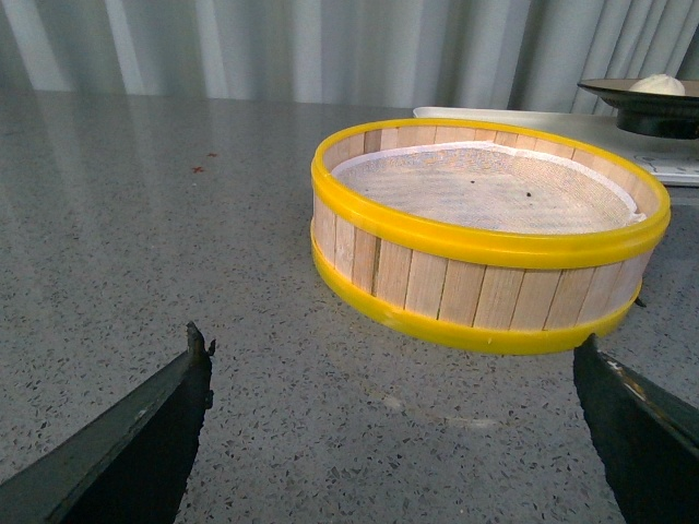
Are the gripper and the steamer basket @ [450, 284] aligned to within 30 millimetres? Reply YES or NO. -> NO.
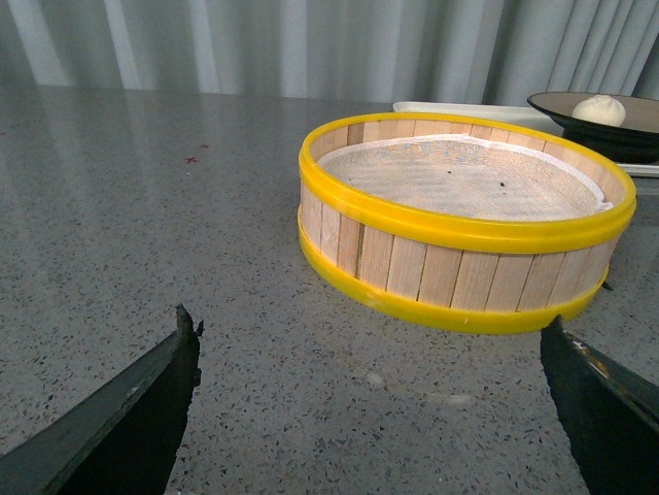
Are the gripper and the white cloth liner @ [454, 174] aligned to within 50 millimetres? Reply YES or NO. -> NO.
